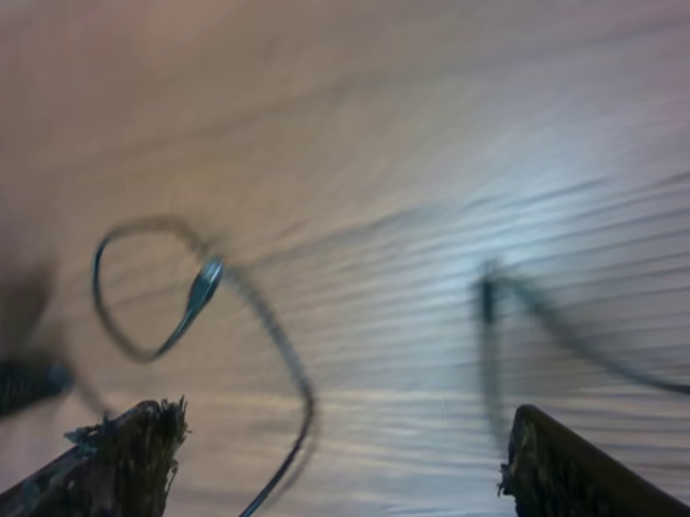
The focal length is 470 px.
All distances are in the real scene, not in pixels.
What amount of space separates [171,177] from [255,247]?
10.1 centimetres

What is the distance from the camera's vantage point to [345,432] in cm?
31.6

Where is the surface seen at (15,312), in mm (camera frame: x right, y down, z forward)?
(-319, 52, 448)

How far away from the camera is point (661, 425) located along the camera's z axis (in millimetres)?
248

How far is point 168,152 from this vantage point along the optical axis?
0.385m

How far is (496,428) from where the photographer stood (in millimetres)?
280

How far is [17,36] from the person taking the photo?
1.531 ft

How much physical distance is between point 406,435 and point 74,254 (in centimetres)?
33.1

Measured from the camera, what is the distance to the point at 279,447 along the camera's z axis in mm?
334

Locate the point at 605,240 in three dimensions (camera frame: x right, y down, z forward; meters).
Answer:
(0.148, -0.010, 0.263)

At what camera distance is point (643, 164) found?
25.7 centimetres

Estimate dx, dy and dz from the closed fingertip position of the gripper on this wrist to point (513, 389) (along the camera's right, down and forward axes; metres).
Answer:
(0.101, 0.044, 0.182)

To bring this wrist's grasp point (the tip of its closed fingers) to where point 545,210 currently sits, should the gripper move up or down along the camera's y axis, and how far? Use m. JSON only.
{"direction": "up", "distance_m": 0.063}

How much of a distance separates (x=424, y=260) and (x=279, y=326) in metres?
0.116

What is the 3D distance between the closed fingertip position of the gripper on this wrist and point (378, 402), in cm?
22.3

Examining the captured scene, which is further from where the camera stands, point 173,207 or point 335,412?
point 173,207

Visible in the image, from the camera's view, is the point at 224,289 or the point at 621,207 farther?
the point at 224,289

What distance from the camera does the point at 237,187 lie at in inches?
14.09

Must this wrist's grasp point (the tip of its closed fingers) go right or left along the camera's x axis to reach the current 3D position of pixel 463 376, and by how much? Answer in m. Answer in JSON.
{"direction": "right", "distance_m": 0.073}

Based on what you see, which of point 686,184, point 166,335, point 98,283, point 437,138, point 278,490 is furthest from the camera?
point 98,283

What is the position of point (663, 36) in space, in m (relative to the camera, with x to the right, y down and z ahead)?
(0.178, -0.124, 0.257)

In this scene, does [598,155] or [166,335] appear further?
[166,335]

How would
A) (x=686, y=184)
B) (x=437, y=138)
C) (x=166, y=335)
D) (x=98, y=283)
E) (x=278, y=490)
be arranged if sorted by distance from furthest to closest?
(x=98, y=283)
(x=166, y=335)
(x=278, y=490)
(x=437, y=138)
(x=686, y=184)

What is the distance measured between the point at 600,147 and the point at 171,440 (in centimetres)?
27.0

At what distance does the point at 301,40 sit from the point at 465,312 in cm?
22.8

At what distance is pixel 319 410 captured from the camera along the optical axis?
324 millimetres

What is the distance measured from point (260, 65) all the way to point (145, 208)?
15.2cm
